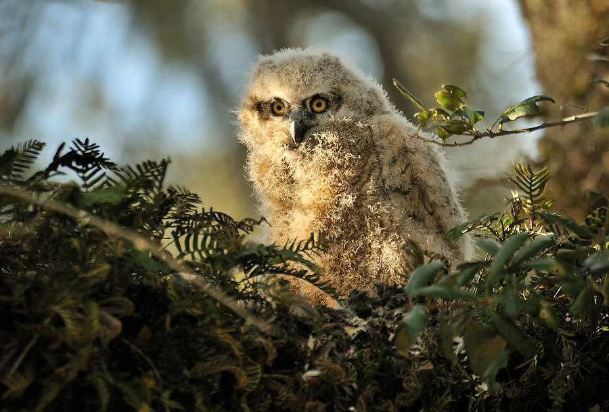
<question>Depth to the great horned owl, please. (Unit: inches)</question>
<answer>29.4 inches</answer>
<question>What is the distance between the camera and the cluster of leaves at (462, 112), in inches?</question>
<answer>22.9 inches</answer>
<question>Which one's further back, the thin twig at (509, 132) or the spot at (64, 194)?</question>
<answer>the thin twig at (509, 132)</answer>
